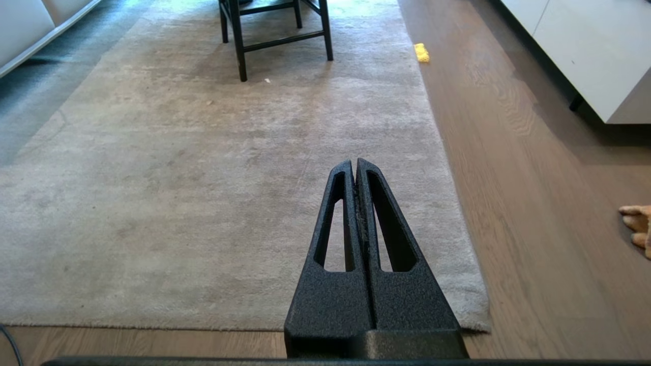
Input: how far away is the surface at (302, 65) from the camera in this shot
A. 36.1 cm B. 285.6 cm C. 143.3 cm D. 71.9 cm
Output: C
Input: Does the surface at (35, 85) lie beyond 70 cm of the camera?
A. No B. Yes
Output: B
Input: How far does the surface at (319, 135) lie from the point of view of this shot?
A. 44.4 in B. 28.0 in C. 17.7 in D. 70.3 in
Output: A
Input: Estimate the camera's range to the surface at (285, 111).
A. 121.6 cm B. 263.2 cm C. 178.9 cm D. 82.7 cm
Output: A
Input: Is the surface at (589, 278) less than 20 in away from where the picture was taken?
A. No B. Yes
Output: A
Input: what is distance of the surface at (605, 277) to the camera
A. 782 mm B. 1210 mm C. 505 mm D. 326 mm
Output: A
